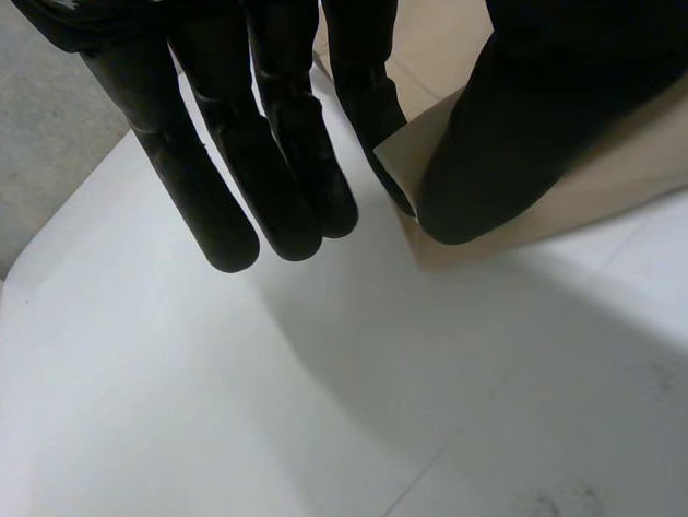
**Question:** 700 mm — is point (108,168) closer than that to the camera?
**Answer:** Yes.

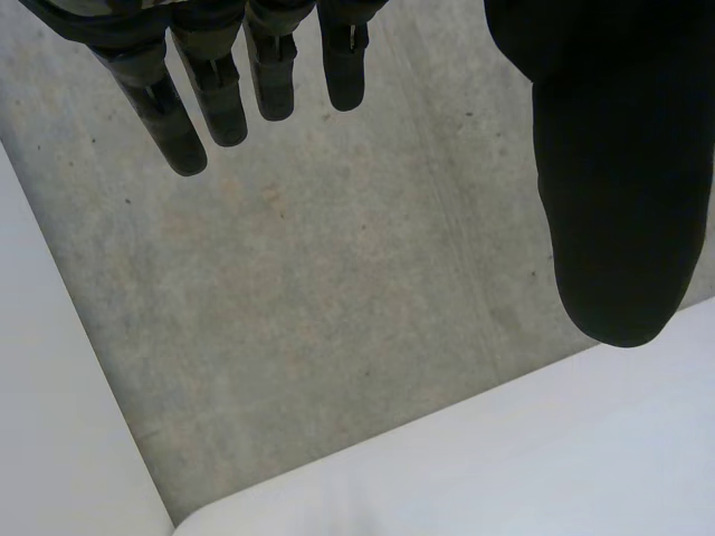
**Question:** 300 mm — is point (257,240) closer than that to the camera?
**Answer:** No.

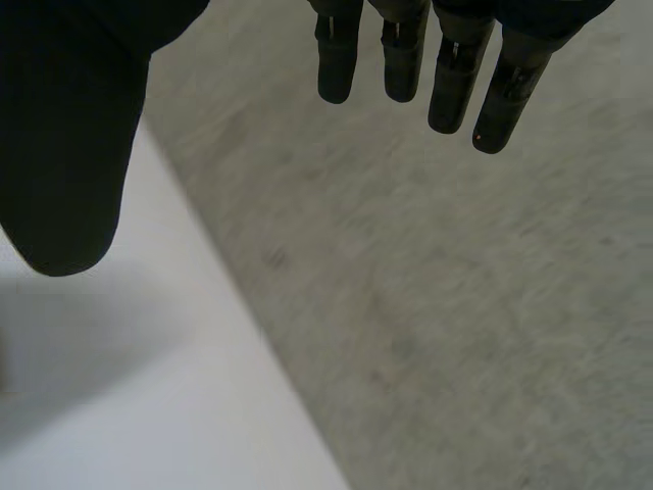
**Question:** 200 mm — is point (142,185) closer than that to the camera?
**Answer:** No.

